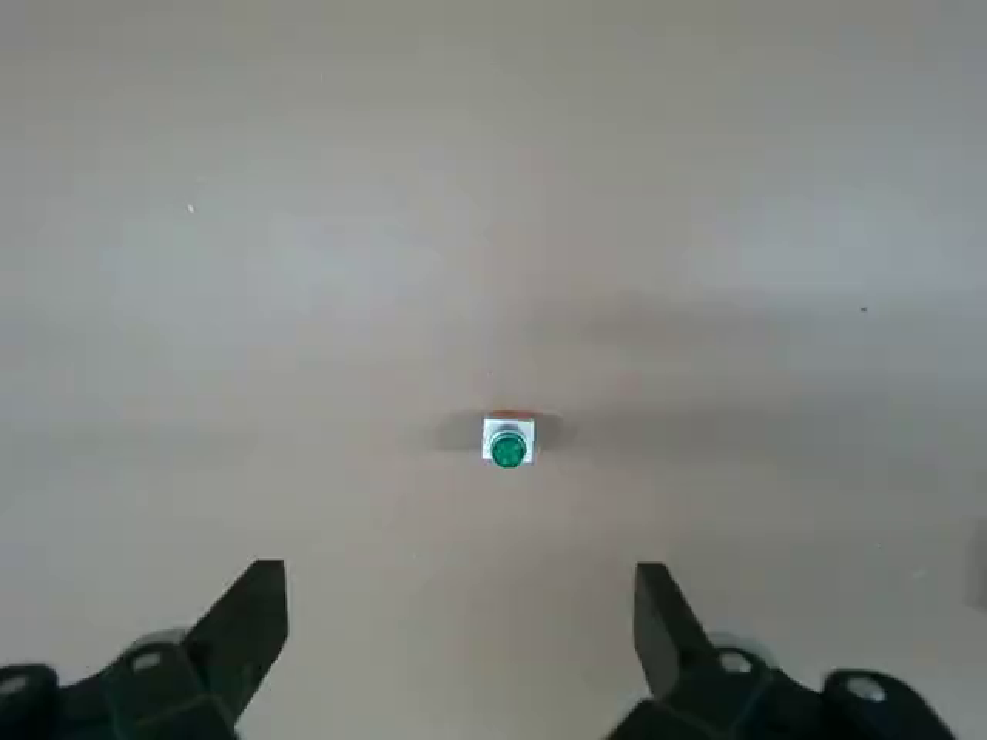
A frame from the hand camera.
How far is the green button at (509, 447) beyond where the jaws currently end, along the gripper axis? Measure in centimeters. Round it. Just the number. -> 27
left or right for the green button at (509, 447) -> right
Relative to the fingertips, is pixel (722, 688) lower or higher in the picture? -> lower
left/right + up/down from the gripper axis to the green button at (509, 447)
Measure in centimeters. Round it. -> 1 to the right, 3 down
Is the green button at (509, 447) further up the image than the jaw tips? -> yes
